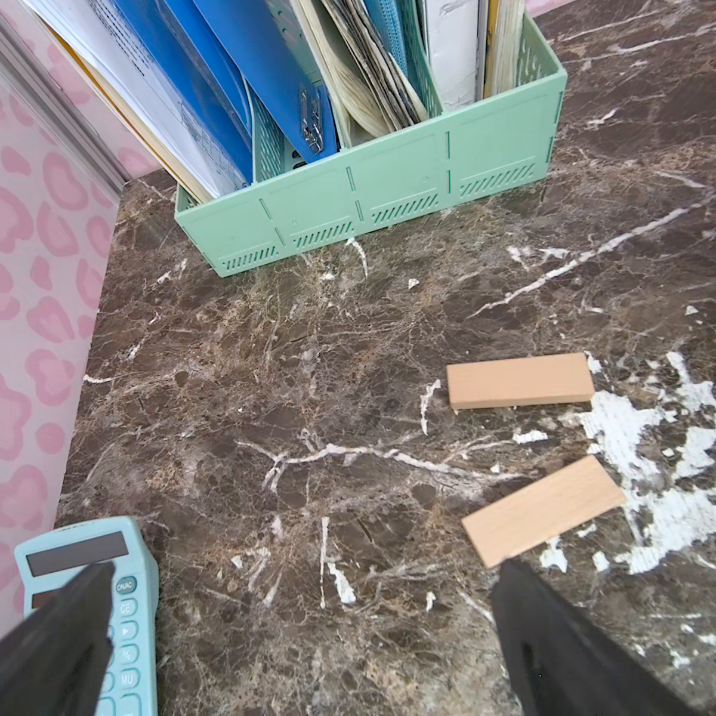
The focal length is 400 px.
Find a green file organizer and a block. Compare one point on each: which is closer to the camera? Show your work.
Green file organizer: at (480, 150), depth ≈ 32.8 cm
Block: at (571, 496), depth ≈ 24.5 cm
Compare the depths: 24.5 < 32.8
Closer to the camera: block
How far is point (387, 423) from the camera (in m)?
0.316
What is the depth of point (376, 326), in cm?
35.5
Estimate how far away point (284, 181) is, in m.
0.342
